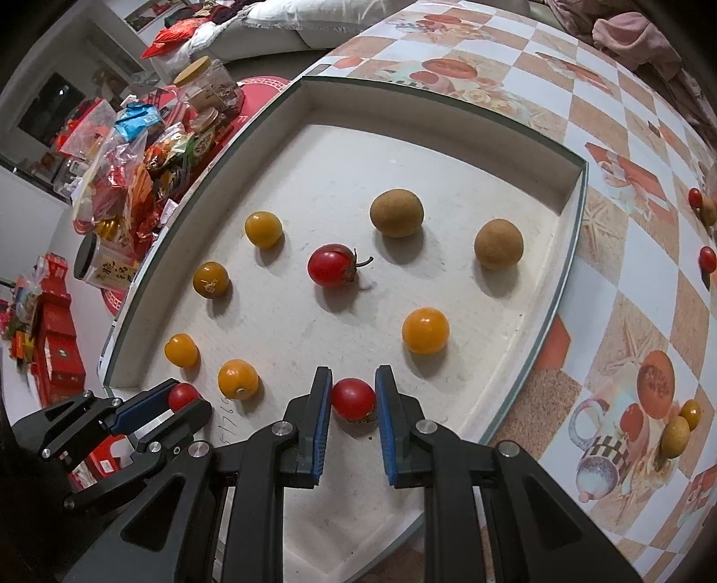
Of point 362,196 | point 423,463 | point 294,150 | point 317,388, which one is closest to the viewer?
point 423,463

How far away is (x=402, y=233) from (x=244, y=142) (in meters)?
0.132

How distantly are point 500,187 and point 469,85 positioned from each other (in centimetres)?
11.8

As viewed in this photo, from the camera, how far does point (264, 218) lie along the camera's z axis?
0.145 meters

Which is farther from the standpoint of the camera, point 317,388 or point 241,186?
point 241,186

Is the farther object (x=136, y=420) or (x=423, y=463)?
(x=136, y=420)

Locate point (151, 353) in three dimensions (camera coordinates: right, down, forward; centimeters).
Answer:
(-15.7, 3.7, 17.2)

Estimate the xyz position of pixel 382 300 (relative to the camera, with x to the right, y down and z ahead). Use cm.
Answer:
(1.5, -0.3, 13.7)

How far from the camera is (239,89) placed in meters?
0.523

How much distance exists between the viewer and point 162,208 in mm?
419

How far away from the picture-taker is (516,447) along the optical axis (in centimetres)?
6.3

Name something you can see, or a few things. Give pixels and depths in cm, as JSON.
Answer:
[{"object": "red tomato", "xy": [333, 265], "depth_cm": 12.6}, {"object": "white tray", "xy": [556, 250], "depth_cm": 11.3}]

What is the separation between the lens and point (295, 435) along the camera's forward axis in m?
0.075

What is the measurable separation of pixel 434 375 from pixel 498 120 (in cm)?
14.6

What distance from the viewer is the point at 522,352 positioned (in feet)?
0.325

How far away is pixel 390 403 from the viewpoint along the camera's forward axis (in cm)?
9.1

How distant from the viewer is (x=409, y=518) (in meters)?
0.096

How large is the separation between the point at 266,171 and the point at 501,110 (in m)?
0.187
